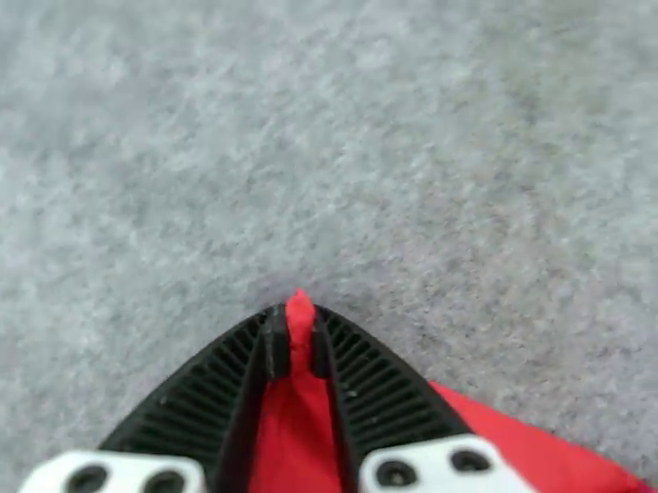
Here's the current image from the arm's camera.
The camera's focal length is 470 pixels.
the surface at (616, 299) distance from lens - 5.7 in
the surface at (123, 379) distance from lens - 4.6 in
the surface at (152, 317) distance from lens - 4.5 in
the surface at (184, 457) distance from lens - 3.1 in
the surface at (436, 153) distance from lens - 4.6 in
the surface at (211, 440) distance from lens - 3.3 in
